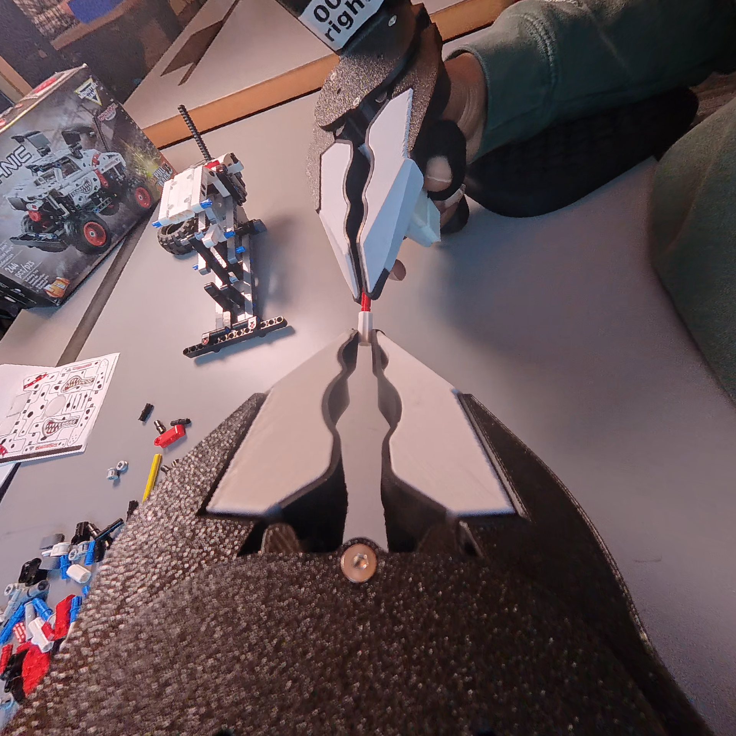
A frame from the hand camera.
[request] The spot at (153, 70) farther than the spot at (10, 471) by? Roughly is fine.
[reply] About 44 centimeters.
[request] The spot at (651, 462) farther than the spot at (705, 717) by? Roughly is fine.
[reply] About 4 centimeters.
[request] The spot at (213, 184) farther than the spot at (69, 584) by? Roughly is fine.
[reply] About 8 centimeters.
